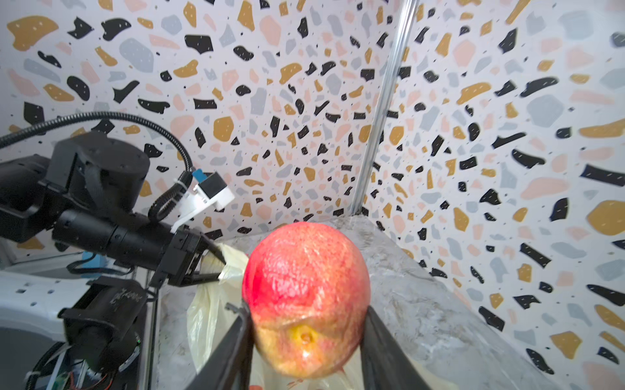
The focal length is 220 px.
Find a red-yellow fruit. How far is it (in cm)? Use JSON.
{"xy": [307, 287], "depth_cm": 7.8}
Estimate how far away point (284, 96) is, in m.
0.632
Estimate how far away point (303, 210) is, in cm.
83.8
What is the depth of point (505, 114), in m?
0.505
